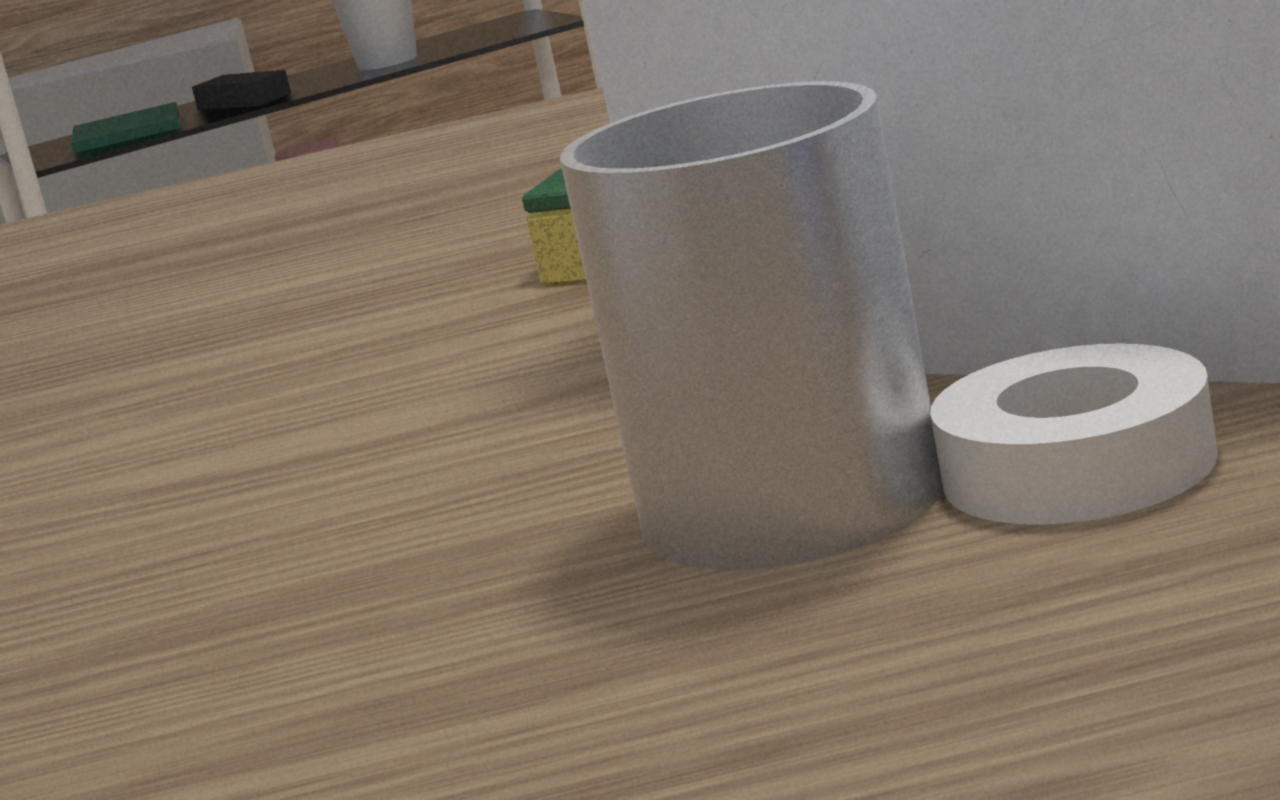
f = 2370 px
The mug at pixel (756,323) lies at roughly 51 cm from the camera.
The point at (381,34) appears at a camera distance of 221 cm.
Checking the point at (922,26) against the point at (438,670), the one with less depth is the point at (438,670).
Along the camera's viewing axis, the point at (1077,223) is 58 cm out.
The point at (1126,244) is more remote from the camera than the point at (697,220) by 8 cm.
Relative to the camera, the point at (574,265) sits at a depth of 78 cm.
